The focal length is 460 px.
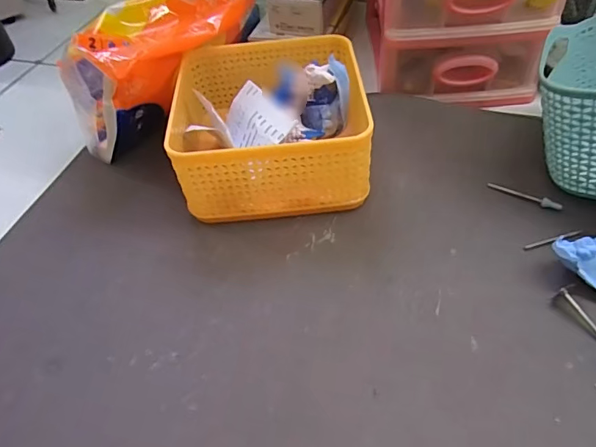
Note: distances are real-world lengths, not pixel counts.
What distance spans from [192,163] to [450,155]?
19.3cm

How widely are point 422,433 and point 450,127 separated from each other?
236 mm

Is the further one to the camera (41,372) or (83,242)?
(83,242)

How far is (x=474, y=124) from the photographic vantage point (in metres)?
0.365

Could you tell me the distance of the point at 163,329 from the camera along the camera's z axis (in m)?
0.272

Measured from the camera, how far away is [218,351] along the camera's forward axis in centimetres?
25.9

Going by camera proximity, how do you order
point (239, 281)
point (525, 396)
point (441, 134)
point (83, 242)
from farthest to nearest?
point (441, 134) > point (83, 242) > point (239, 281) > point (525, 396)

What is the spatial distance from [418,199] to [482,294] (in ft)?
0.275

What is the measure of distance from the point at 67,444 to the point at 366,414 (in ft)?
0.500

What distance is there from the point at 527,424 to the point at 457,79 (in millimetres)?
260

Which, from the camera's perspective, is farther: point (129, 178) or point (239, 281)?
point (129, 178)

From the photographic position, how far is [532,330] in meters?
0.252

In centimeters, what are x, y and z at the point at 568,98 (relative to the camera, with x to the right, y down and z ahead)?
(15.5, -7.1, 26.1)

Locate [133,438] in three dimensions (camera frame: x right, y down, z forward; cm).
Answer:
(-8.3, 10.9, 23.4)

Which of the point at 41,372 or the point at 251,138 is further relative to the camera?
the point at 251,138

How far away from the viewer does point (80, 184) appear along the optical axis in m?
0.366

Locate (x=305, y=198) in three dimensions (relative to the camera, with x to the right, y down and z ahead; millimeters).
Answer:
(5, -17, 309)

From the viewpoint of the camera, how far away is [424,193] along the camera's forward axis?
1.074 ft

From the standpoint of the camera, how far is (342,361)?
0.250 m

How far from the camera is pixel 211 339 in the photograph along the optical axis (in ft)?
0.871

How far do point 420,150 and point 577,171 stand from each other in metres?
0.108

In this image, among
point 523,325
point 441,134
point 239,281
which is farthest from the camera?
point 441,134

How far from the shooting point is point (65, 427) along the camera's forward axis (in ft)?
0.787
